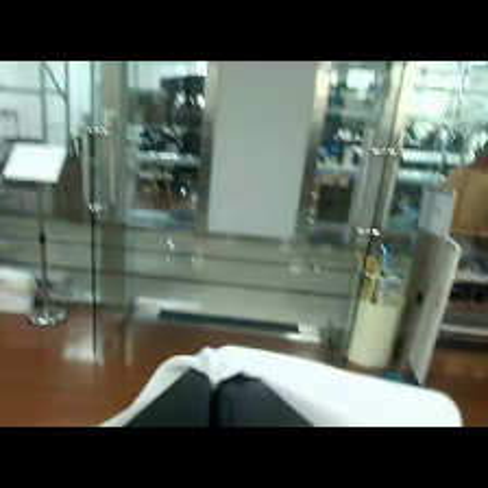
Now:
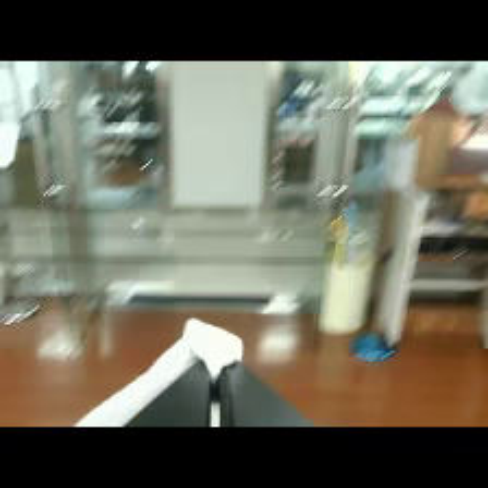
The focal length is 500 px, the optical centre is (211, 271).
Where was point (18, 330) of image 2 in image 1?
[46, 332]
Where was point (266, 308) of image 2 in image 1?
[293, 335]
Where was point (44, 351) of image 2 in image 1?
[70, 355]
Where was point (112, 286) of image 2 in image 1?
[140, 300]
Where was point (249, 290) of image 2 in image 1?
[278, 318]
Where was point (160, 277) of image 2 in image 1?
[190, 296]
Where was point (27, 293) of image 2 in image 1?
[59, 298]
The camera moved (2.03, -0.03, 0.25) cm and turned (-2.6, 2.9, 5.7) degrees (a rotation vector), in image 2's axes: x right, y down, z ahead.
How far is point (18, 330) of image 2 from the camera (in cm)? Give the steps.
Match in image 1: (46, 332)
Lens distortion: small
Corrected for the turn = (46, 332) rotated by (2.6, -2.9, -5.7) degrees = (24, 328)
Shift in x = 24 − 18 = 6 px, too small to triangulate
Estimated depth ≈ 141.2 cm
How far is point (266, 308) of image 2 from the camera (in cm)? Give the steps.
Match in image 1: (293, 335)
Lens distortion: small
Corrected for the turn = (293, 335) rotated by (2.6, -2.9, -5.7) degrees = (272, 305)
Shift in x = 272 − 266 = 6 px, too small to triangulate
Estimated depth ≈ 154.4 cm
